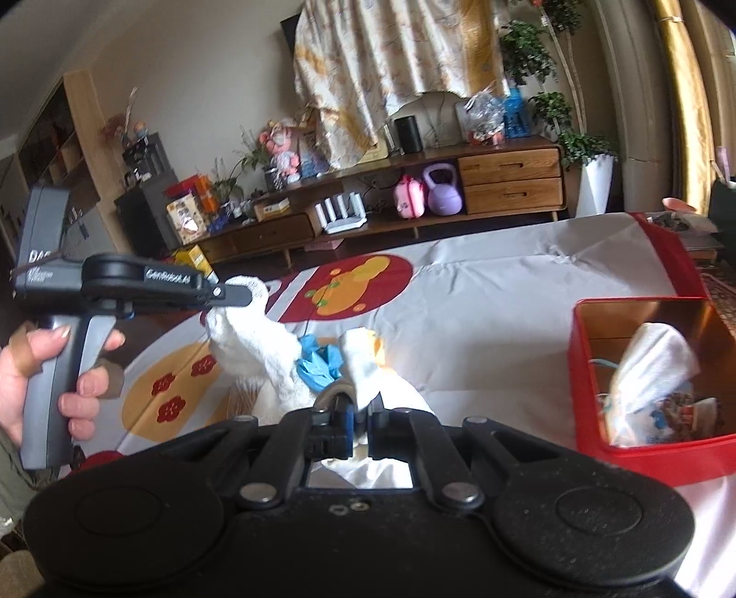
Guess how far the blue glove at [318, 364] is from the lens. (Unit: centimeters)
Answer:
The distance from the camera to the blue glove at [318, 364] is 35.7 centimeters.
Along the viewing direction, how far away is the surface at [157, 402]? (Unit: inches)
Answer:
Measured from the camera, the surface at [157, 402] is 17.8 inches away.
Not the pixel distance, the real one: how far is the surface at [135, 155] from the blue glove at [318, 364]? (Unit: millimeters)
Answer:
Straight-line distance, the surface at [135, 155] to the blue glove at [318, 364]: 2670 millimeters.
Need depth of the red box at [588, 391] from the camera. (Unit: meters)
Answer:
In camera coordinates, the red box at [588, 391] has a depth of 0.211 meters.
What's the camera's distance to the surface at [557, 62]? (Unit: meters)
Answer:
The surface at [557, 62] has a depth from the camera of 1.093 meters.
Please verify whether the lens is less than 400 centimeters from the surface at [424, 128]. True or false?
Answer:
true
